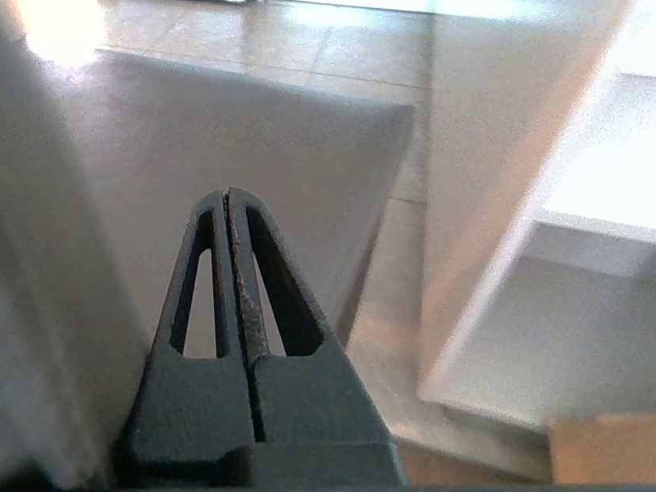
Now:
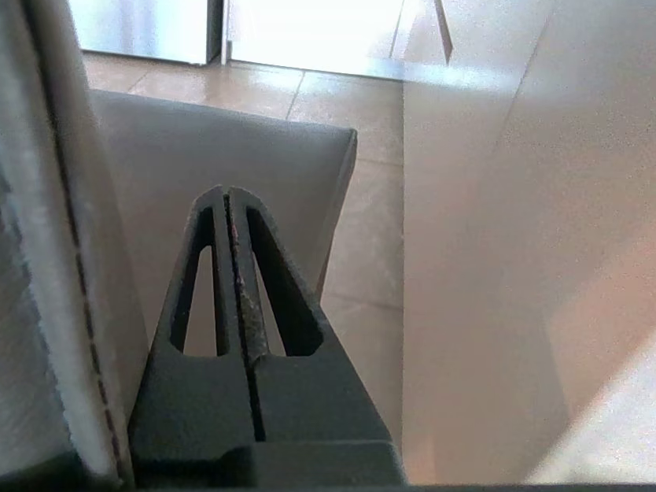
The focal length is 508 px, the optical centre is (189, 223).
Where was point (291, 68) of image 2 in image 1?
[326, 4]
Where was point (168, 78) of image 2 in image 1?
[208, 15]
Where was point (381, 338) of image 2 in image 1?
[408, 228]
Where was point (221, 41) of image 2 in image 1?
out of view
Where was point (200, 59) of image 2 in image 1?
out of view
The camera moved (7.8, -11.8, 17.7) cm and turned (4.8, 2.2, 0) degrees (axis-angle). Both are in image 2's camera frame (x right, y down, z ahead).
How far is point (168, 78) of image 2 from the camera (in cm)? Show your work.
In image 1: (208, 15)
Lens distortion: small
With the camera's turn undone = (208, 15) rotated by (-4.8, -2.2, 0) degrees = (188, 63)
Disparity in x = 188 − 168 = 20 px
Pixels from centre = 188 − 189 = -1 px
Depth = (focal length × move right − pixels from centre × move ahead) ÷ disparity = (508 × 7.8 − (-1) × 17.7) ÷ 20 = (3962.4 − (-17.7)) ÷ 20 = 3980.1 ÷ 20 = 199.0 cm
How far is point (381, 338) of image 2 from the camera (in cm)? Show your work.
In image 1: (408, 228)
Lens distortion: small
With the camera's turn undone = (408, 228) rotated by (-4.8, -2.2, 0) degrees = (386, 270)
Disparity in y = 270 − 338 = -68 px
Pixels from centre = 270 − 223 = 47 px
Depth = (focal length × move down − pixels from centre × move ahead) ÷ disparity = (508 × (-11.8) − 47 × 17.7) ÷ (-68) = (-5994.4 − 831.9) ÷ (-68) = -6826.3 ÷ (-68) = 100.4 cm
